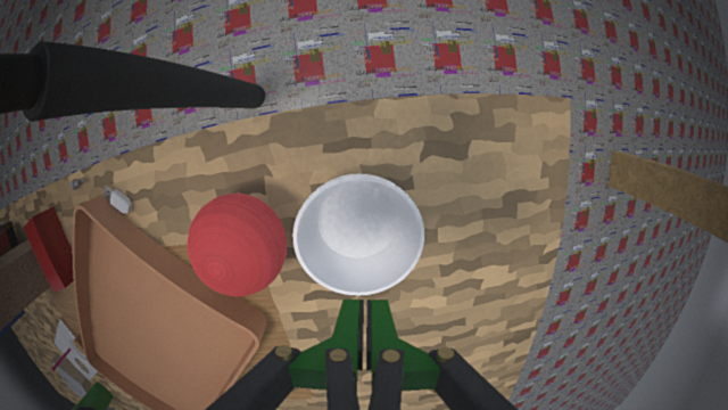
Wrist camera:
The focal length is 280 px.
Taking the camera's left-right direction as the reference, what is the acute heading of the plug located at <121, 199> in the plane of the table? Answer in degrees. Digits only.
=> 30
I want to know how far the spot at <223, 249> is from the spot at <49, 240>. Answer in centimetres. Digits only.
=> 29
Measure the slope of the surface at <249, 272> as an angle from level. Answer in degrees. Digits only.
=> 35
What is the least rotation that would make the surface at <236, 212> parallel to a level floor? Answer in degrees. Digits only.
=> 64
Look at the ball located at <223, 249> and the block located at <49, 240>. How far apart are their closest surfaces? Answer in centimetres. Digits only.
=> 23
